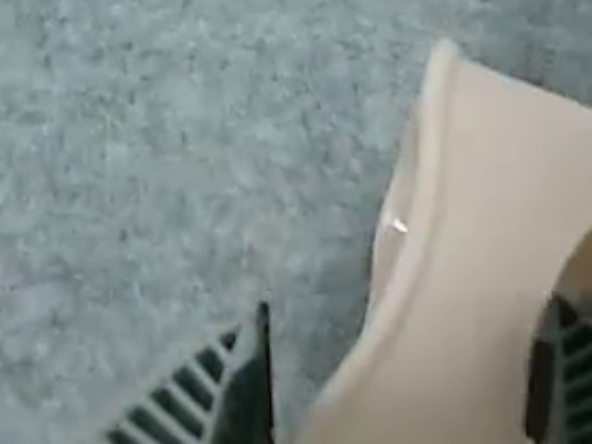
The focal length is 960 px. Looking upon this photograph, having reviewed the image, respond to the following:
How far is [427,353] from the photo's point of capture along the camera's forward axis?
13.3 cm

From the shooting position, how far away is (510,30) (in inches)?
8.55

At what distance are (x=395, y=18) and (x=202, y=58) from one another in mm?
45

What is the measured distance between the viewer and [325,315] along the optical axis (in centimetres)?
19.7

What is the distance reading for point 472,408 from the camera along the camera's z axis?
0.434 feet

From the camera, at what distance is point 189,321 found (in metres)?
0.20

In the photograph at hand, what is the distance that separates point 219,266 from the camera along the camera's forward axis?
20.1cm

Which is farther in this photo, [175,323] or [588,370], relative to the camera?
[175,323]

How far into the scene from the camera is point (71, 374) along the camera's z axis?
194 mm

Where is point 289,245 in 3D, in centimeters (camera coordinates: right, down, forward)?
(-0.1, 0.5, 20.2)

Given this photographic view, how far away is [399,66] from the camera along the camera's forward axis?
21.5 cm

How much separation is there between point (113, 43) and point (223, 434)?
0.13m

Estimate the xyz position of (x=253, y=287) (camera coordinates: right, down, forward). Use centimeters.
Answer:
(-0.9, 1.4, 19.9)

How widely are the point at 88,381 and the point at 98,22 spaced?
0.08 meters

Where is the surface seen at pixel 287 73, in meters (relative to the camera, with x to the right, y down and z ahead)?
(-0.002, -0.033, 0.215)

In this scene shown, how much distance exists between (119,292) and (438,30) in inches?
3.60

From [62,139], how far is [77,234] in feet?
0.07

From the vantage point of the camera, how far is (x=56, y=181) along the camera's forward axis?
0.679ft

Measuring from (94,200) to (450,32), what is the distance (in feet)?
0.29

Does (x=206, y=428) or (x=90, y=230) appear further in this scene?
(x=90, y=230)
